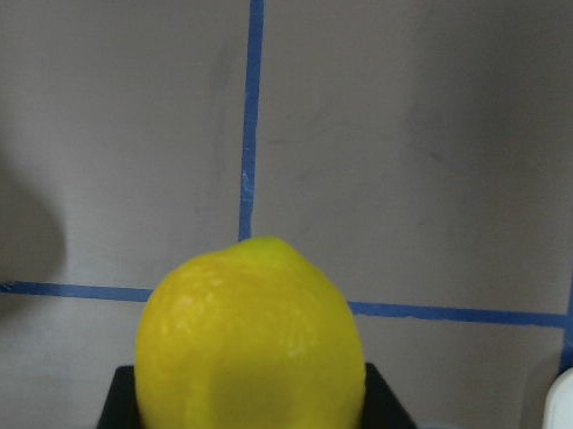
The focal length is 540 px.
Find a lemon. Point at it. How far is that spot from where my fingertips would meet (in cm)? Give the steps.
Where the fingertips would meet: pixel (245, 395), depth ≈ 16.0 cm
Lemon: pixel (250, 365), depth ≈ 12.6 cm
Ahead = object depth - fingertip depth = 12.6 - 16.0 = -3.4 cm
Right of the fingertips ≈ -0.1 cm
Down from the fingertips ≈ -2.0 cm
Total distance = sqrt(ahead^2 + right^2 + down^2) = sqrt((-3.4)^2 + (-0.1)^2 + (-2.0)^2) = 3.9 cm
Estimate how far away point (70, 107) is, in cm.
39.1
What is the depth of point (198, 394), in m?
0.13
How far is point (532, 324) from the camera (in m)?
0.39
